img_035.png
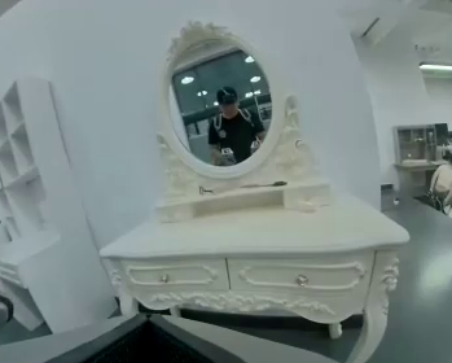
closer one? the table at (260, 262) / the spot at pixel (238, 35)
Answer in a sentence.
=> The table at (260, 262) is closest.
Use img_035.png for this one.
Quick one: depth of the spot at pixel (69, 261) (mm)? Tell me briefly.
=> Around 914 mm.
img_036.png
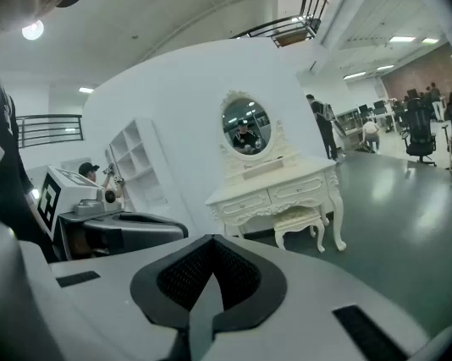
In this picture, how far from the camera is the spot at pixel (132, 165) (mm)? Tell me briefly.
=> Looks like 1489 mm.
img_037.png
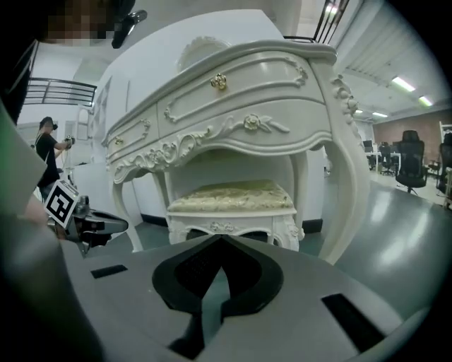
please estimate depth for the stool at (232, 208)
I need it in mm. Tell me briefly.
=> Roughly 255 mm.
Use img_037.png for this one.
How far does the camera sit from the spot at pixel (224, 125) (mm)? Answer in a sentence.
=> That's 186 mm.
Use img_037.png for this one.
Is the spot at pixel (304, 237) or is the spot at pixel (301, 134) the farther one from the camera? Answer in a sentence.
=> The spot at pixel (304, 237) is further.
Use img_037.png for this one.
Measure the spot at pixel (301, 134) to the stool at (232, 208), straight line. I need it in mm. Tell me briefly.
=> About 209 mm.
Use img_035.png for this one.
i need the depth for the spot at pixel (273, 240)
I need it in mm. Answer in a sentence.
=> Its depth is about 562 mm.
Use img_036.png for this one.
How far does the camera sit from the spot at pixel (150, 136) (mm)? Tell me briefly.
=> Depth: 1386 mm.
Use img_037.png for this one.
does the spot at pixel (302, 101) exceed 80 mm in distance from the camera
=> yes
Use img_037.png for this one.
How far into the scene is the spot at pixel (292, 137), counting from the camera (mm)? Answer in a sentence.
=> It's about 152 mm away.
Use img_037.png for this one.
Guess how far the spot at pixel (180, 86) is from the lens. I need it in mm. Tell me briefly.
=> Looks like 214 mm.
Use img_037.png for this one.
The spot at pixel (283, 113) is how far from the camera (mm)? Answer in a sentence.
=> I'd say 154 mm.
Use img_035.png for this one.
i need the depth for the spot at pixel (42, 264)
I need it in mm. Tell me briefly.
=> Somewhere near 732 mm.
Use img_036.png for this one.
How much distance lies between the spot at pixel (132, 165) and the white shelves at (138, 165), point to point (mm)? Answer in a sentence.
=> They're about 186 mm apart.
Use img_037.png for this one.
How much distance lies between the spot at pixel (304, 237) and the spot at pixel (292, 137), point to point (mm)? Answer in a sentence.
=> That's roughly 697 mm.
